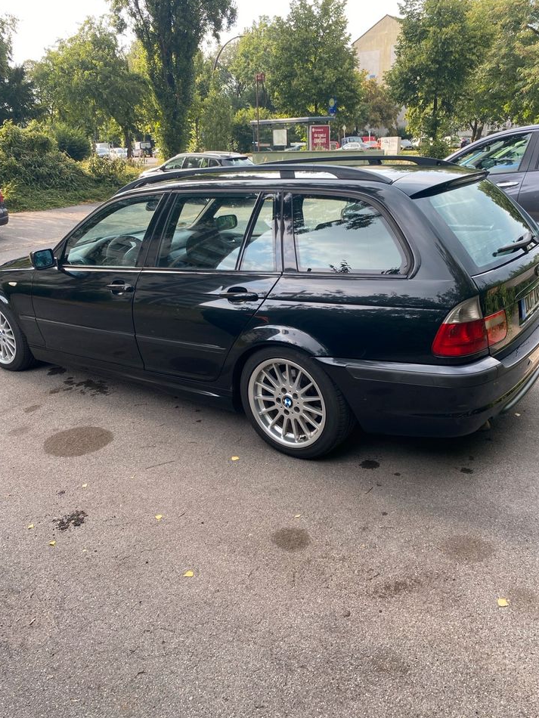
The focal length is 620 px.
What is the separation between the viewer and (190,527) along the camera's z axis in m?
3.13

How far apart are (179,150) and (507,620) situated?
31.7m

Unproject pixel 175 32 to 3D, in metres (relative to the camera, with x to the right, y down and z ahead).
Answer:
(-4.42, -15.38, 29.02)

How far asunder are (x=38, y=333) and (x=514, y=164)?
6.13 metres

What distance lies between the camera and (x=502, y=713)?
6.51 ft

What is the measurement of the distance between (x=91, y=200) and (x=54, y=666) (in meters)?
21.9

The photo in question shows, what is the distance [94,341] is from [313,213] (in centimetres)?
202

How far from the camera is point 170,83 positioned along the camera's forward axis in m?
30.0

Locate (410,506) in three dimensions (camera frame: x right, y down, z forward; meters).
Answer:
(0.74, 0.76, 3.20)

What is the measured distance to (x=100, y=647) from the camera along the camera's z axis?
239 cm

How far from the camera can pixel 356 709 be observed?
204 centimetres

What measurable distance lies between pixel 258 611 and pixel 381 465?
1.39 m

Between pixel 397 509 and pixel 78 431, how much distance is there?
233 cm

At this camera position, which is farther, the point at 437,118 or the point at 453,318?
the point at 437,118

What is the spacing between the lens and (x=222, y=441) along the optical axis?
13.3 feet

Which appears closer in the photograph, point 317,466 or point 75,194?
point 317,466

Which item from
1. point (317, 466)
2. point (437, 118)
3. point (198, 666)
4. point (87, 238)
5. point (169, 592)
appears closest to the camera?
point (198, 666)

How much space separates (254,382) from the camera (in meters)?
3.80

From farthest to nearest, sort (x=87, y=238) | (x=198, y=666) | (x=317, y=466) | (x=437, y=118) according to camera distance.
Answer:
1. (x=437, y=118)
2. (x=87, y=238)
3. (x=317, y=466)
4. (x=198, y=666)

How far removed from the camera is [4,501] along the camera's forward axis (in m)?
3.48

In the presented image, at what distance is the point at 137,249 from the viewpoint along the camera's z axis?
438 cm

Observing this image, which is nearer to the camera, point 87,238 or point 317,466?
point 317,466

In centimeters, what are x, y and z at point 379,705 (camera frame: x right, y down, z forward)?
(37, 115, 204)
